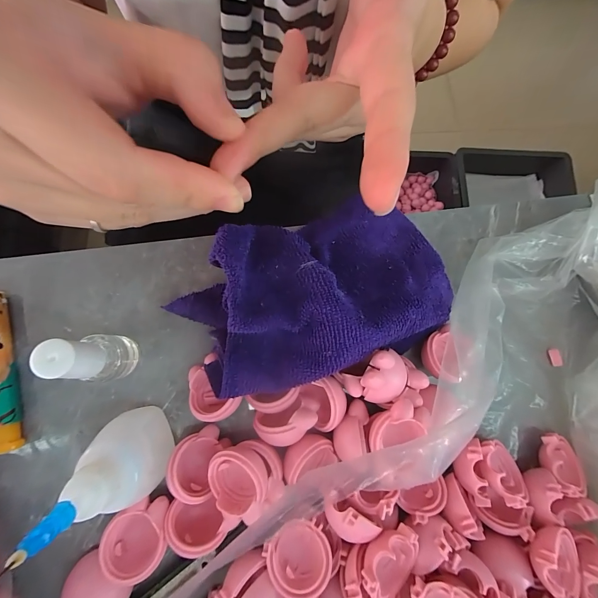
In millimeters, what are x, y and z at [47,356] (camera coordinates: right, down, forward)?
(-91, 21, 109)

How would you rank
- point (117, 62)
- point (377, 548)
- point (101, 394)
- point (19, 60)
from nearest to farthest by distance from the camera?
point (19, 60), point (117, 62), point (377, 548), point (101, 394)

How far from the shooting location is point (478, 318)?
0.173 meters

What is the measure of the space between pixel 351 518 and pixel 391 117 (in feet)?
0.518

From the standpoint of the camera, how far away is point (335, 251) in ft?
0.571

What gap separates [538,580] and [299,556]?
0.119 meters

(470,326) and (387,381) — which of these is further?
(470,326)

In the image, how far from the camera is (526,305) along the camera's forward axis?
204 mm

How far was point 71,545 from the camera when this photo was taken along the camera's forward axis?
14.9 cm

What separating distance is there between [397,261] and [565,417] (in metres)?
0.143

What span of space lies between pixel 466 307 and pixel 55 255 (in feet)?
0.772

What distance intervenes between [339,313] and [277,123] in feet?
0.271

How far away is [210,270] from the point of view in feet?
0.589

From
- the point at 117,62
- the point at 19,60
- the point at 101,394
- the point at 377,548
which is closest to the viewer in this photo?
the point at 19,60

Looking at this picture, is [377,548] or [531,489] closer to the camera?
[377,548]

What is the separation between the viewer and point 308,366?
0.475 ft

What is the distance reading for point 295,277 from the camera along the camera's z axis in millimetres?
146

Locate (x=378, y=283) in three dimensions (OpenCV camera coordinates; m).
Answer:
(0.043, -0.008, 0.162)

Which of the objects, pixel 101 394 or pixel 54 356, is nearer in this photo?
pixel 54 356

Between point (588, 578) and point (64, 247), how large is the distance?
1015 millimetres

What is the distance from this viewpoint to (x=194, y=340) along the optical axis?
171 mm

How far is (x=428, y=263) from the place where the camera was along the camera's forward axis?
17.4cm

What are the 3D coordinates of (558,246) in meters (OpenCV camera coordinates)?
(0.150, -0.030, 0.174)
